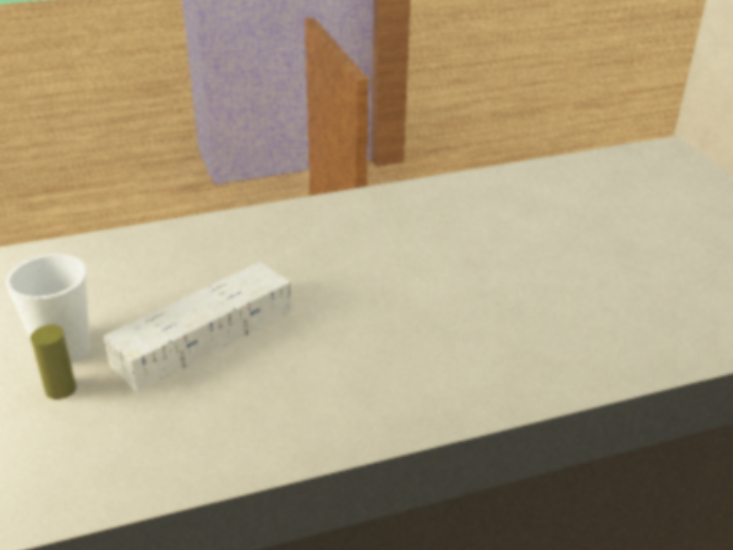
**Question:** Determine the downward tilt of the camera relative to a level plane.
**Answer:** 35 degrees.

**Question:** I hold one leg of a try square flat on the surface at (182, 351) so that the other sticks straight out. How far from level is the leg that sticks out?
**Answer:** 0 degrees.

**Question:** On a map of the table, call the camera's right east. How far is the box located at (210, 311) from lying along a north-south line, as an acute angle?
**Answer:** 47 degrees.

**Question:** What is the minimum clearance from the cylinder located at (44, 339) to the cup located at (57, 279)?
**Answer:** 1.5 cm.

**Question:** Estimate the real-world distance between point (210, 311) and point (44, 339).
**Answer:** 20.2 cm.

